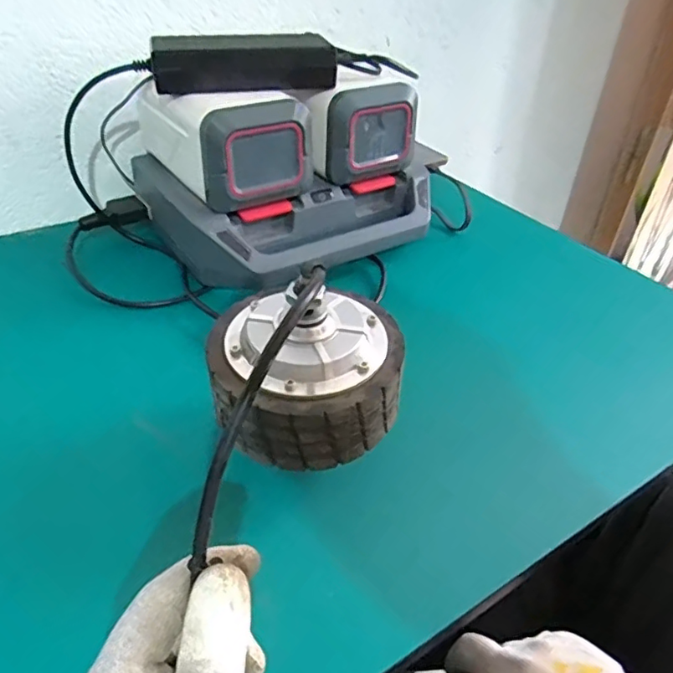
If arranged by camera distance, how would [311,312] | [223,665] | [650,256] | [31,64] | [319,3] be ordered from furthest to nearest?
[650,256]
[319,3]
[31,64]
[311,312]
[223,665]

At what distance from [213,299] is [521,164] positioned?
2.640 ft

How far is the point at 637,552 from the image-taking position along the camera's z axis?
19.53 inches

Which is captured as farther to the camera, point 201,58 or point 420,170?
point 420,170

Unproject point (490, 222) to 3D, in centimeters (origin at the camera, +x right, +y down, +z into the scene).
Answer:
(19.1, -14.1, 68.8)

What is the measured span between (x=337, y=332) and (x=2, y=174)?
19.07 inches

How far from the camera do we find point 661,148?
1002 millimetres

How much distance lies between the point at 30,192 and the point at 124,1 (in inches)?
9.15

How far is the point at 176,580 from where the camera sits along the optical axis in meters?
0.23

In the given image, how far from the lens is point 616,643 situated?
464mm

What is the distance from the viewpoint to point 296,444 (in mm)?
326

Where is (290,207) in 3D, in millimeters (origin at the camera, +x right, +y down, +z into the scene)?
(-47, -132, 566)

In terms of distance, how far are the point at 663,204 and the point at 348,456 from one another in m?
1.07

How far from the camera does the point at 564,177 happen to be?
1.15m

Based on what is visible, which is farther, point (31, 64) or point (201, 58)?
point (31, 64)

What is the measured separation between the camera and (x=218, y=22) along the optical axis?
25.48 inches

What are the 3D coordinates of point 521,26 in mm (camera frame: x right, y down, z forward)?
(298, -500, 896)

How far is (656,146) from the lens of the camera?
1.00 meters

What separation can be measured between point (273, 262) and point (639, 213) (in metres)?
0.89

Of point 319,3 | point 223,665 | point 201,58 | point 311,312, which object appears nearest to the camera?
point 223,665

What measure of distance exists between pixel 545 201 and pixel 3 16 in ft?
3.23

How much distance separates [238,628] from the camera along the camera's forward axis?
0.692ft

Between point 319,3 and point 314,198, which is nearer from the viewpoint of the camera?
point 314,198
